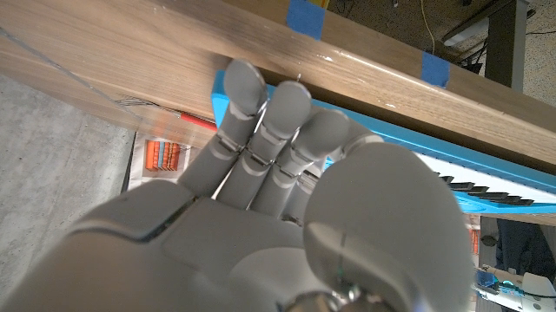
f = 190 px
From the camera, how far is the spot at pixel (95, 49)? approx. 7.8 in
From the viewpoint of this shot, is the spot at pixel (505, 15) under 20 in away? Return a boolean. false
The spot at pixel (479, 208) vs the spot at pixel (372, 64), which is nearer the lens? the spot at pixel (372, 64)
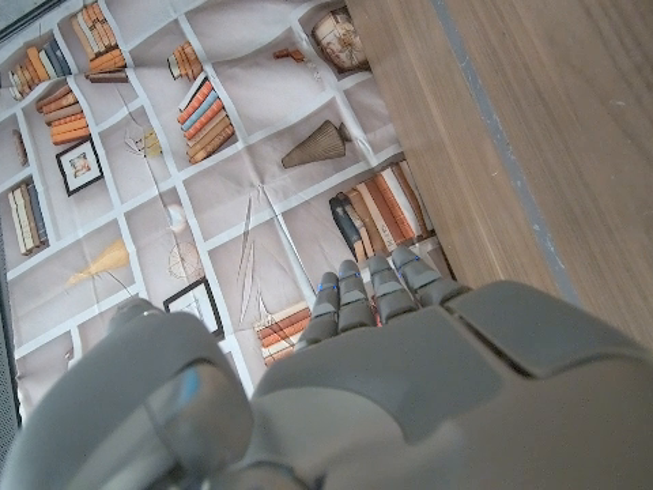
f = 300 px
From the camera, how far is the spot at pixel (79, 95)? approx. 26.5 in
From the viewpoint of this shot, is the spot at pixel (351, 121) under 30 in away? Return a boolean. true
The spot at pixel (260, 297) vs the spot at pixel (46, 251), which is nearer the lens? the spot at pixel (260, 297)
